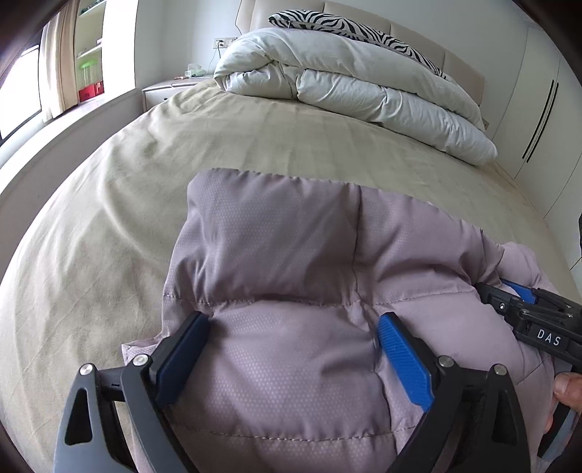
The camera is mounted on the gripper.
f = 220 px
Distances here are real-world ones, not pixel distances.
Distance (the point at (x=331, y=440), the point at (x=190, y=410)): 61 millimeters
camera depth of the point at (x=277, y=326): 103 millimeters
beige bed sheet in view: True
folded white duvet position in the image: (x=345, y=84)
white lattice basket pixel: Not in view
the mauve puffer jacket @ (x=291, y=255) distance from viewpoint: 112 millimeters
